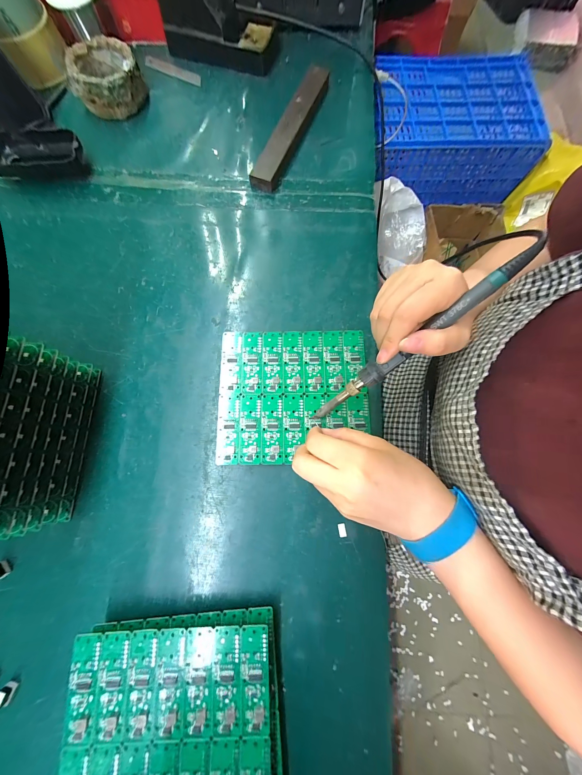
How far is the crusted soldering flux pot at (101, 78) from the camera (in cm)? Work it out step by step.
Endpoints: (105, 36), (106, 120)
Real size ~ 11.3 cm
Size in the image = sqrt((106 - 105)**2 + (120 - 36)**2) = 84 px
Focal length ~ 250 px
Distance = focal length * real size / size in the image = 250 * 11.3 / 84 = 33.6 cm
